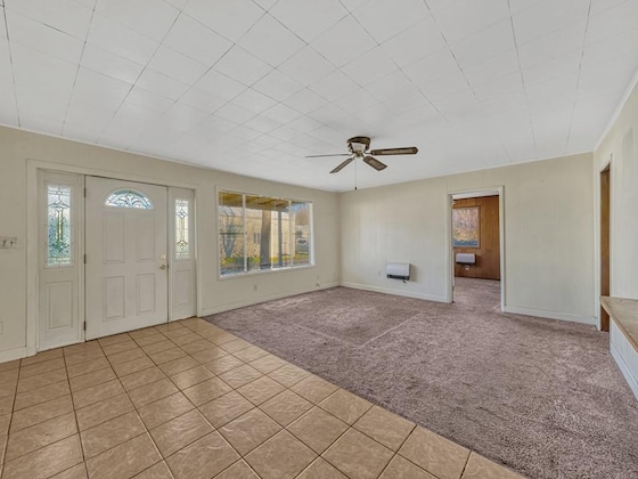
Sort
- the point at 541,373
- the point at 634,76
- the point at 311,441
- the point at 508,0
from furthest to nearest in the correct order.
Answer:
the point at 541,373 > the point at 634,76 > the point at 311,441 > the point at 508,0

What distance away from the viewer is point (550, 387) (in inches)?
96.8

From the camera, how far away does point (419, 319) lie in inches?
172

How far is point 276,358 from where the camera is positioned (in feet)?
9.80

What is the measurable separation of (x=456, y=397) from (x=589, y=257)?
352 centimetres

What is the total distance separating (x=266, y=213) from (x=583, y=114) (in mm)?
4814

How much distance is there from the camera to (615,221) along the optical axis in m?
3.02

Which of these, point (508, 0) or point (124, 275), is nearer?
point (508, 0)

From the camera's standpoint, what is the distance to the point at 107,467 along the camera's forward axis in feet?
5.13

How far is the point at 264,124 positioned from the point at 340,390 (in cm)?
267

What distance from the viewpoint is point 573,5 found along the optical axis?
5.01 ft

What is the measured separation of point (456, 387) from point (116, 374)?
3109mm

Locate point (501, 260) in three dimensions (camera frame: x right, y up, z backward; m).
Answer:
(3.16, -0.37, -4.95)

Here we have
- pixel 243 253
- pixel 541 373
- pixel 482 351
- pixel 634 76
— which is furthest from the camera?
pixel 243 253

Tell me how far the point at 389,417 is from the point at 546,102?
306cm

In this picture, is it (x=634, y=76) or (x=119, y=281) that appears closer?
(x=634, y=76)

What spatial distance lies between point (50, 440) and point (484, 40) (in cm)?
377

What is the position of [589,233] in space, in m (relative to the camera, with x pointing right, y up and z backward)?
(3.91, 0.09, -4.18)

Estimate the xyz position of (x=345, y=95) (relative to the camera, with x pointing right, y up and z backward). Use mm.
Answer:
(221, 1230, -2388)

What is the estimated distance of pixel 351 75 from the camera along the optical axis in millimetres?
2113

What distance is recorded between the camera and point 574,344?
11.1ft

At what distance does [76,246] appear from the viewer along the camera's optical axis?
3.35 metres

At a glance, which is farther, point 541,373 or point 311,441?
point 541,373
